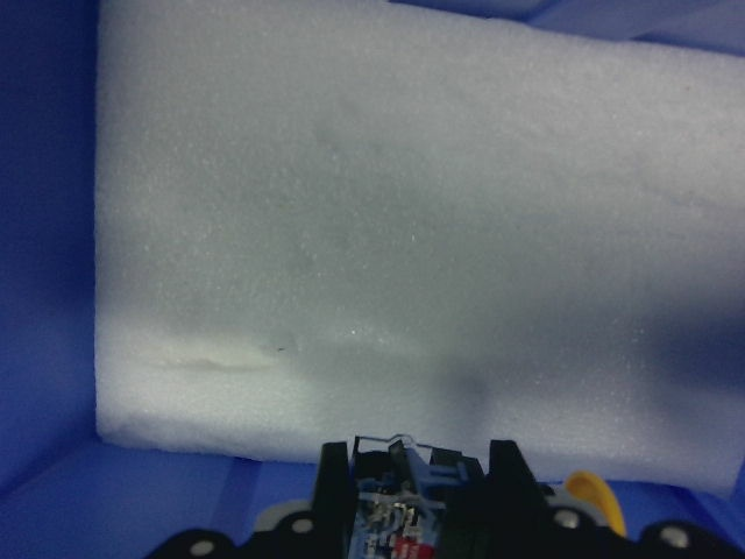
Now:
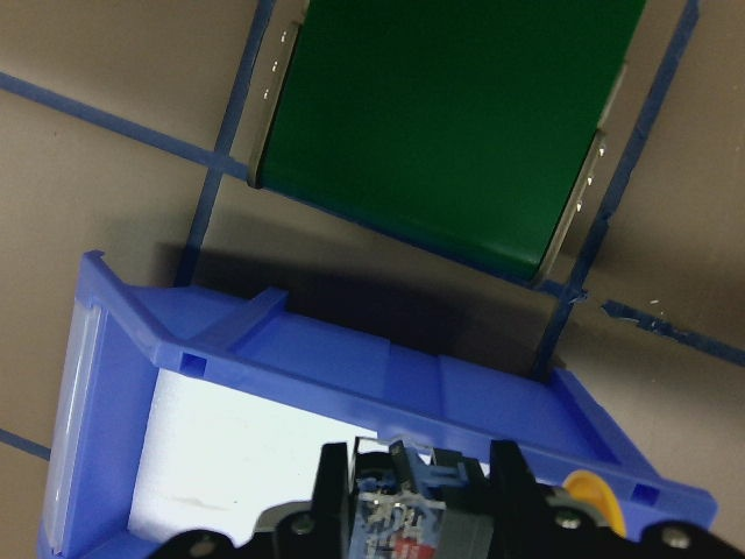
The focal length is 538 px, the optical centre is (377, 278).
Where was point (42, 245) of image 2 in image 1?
out of view
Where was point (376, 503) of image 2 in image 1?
moved
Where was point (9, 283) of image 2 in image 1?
out of view
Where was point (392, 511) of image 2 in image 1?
moved
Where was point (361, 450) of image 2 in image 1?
moved
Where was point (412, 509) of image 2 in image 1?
moved
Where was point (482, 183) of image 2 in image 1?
out of view
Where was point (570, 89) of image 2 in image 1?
out of view
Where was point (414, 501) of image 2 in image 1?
moved
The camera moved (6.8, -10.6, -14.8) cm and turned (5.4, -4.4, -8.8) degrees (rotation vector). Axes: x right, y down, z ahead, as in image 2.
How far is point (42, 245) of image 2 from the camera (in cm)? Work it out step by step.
Same point in image 1: out of view, so can't triangulate
Depth ≈ 35.2 cm
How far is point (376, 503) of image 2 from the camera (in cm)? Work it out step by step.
Same point in image 1: it moved, so can't triangulate
Depth ≈ 14.2 cm
